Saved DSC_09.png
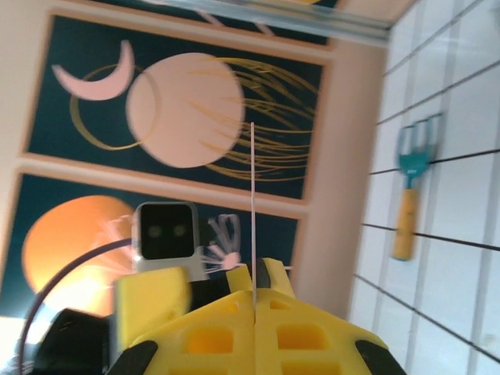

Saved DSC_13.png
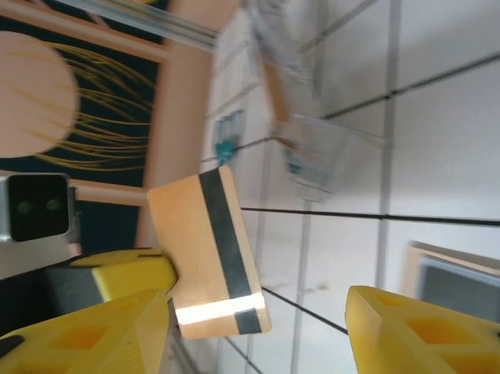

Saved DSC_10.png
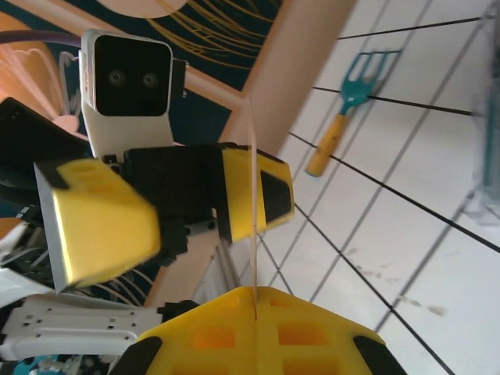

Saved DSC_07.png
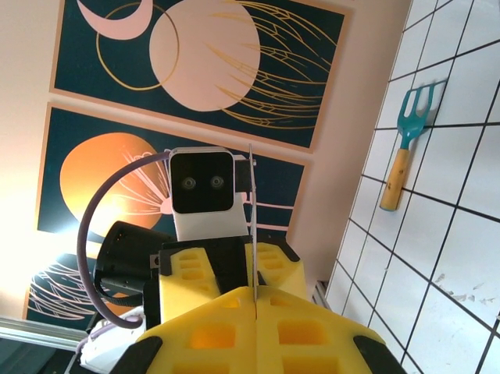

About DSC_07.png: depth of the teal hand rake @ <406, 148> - 480 millimeters
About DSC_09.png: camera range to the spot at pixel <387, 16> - 669 millimeters
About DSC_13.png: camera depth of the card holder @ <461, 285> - 179 millimeters
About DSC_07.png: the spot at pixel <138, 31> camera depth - 682 millimeters
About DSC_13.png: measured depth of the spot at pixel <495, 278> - 166 millimeters
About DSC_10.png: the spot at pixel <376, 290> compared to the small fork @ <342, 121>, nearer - The spot at pixel <376, 290>
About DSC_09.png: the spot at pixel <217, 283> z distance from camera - 222 millimeters
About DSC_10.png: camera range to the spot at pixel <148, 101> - 179 millimeters
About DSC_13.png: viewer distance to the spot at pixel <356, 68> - 290 millimeters
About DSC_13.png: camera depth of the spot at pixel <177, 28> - 738 millimeters
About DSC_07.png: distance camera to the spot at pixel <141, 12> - 675 millimeters
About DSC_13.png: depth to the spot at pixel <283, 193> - 381 millimeters
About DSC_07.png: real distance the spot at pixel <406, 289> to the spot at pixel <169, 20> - 700 millimeters
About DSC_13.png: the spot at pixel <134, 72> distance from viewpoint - 716 millimeters
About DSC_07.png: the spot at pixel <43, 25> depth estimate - 676 millimeters
